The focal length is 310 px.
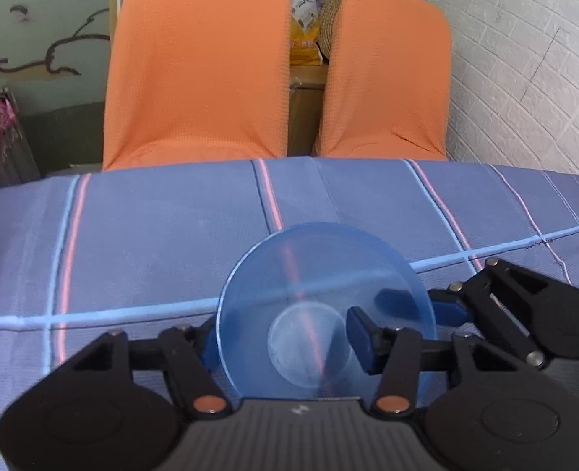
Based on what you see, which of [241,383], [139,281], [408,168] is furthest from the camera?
[408,168]

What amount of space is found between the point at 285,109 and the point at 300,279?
0.512 metres

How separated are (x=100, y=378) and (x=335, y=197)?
0.206m

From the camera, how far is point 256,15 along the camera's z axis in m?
0.471

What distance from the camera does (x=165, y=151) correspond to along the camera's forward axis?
0.585 metres

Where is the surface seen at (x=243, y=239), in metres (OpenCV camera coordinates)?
(-0.030, 0.003, 0.200)

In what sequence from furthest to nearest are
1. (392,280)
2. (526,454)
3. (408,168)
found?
(408,168) → (392,280) → (526,454)

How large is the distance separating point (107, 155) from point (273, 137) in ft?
1.135

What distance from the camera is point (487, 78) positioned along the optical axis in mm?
691

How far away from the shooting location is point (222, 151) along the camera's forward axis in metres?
0.604

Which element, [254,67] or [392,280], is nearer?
[392,280]

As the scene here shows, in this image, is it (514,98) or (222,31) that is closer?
(222,31)

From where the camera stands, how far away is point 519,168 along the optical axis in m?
0.356

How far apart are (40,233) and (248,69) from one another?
483mm

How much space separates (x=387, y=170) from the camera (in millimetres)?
274

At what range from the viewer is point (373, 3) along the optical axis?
1.754 feet

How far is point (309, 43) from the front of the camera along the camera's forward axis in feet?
2.802

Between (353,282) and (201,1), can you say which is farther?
(201,1)

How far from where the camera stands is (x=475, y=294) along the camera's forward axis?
0.147 meters

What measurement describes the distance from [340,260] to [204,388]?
0.311 feet

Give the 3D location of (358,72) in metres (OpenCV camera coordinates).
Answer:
(0.149, -0.363, 0.616)

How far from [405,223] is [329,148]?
0.485 m

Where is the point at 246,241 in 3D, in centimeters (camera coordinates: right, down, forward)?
(-2.7, 0.4, 19.9)
